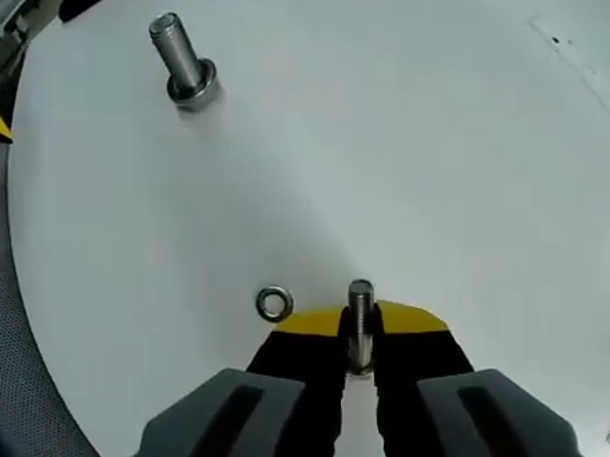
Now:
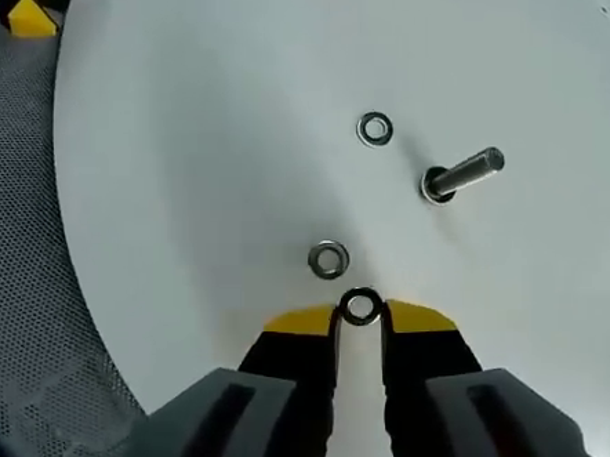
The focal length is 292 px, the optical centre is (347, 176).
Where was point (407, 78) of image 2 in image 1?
[305, 235]
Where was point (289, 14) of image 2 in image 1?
[178, 171]
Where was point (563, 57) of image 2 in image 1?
[510, 131]
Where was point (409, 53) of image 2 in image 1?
[305, 201]
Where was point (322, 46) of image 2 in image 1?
[212, 211]
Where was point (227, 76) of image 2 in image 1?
[134, 253]
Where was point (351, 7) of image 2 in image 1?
[239, 150]
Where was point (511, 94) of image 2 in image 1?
[438, 217]
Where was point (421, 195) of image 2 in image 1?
hidden
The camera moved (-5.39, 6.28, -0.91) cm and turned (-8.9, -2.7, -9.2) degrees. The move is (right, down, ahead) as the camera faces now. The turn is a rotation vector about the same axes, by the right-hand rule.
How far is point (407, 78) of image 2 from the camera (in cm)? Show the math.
Same point in image 1: (305, 235)
Lens distortion: too large to triangulate
Estimated depth ≈ 16.5 cm
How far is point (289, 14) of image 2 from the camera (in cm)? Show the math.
Same point in image 1: (178, 171)
Lens distortion: too large to triangulate
Estimated depth ≈ 16.8 cm
